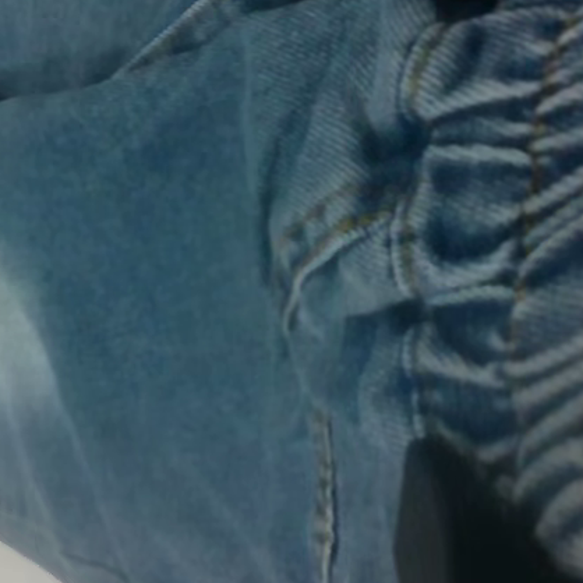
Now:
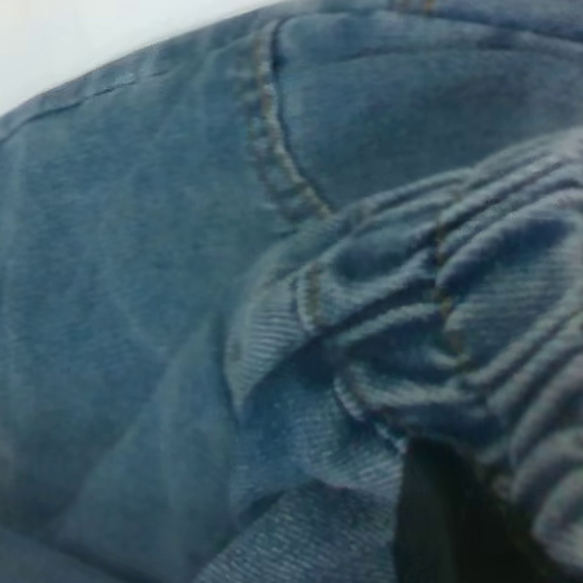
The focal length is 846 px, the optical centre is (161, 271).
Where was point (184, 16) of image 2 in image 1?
out of view
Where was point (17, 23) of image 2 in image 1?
out of view
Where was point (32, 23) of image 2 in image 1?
out of view
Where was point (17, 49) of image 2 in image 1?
out of view
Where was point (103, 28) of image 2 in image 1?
out of view
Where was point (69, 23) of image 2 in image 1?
out of view
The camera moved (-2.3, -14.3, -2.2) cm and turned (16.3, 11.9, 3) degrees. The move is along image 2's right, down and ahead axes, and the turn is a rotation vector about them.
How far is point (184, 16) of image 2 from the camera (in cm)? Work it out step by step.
Match in image 1: out of view, so can't triangulate
Depth ≈ 27.4 cm
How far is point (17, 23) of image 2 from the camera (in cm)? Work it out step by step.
Match in image 1: out of view, so can't triangulate
Depth ≈ 33.8 cm
